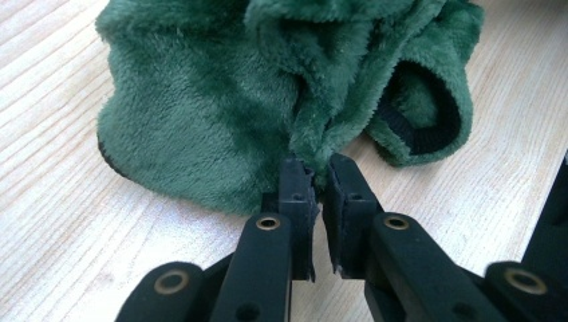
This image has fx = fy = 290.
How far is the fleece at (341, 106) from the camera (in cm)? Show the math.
Real size ≈ 12.6 cm
Edge pixels: (105, 106), (470, 106)
Size in pixels = 470 − 105 = 365 px
Distance from the camera = focal length × real size / size in pixels = 290 × 12.6 / 365 = 10.0 cm
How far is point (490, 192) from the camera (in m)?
0.136
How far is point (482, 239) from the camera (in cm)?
12.9
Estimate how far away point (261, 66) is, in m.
0.104
